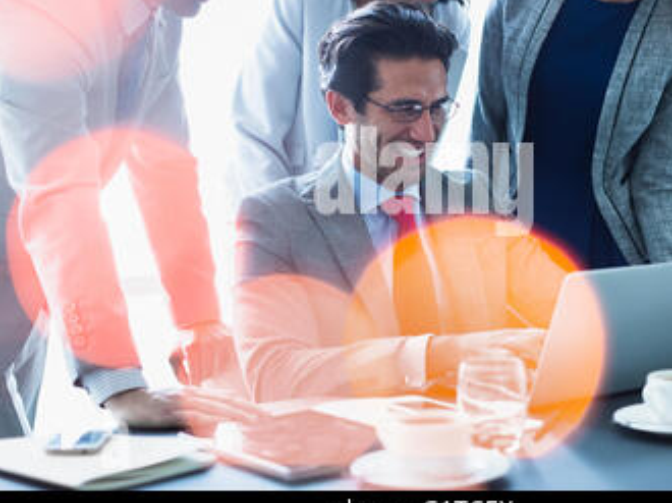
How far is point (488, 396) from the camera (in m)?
1.083
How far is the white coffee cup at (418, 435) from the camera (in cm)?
96.5
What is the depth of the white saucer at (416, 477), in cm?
97.2
